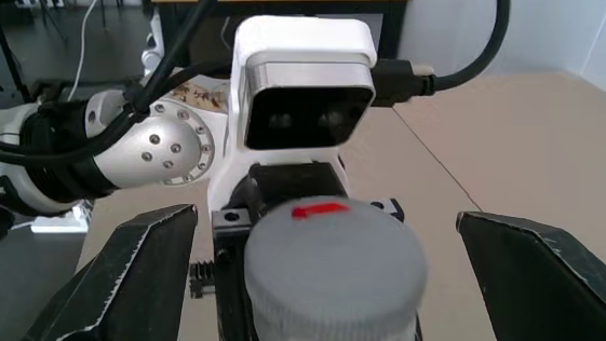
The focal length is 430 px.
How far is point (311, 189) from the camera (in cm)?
15.8
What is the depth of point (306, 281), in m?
0.094
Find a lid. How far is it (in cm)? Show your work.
Position in the image: (335, 263)
Edge pixels: (245, 269), (426, 269)
Size in pixels = 426 - 245 = 181 px
Actual size ~ 4.2 cm
Distance from the camera = focal length * actual size / size in pixels = 430 * 4.2 / 181 = 10.0 cm
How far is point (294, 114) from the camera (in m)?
0.139
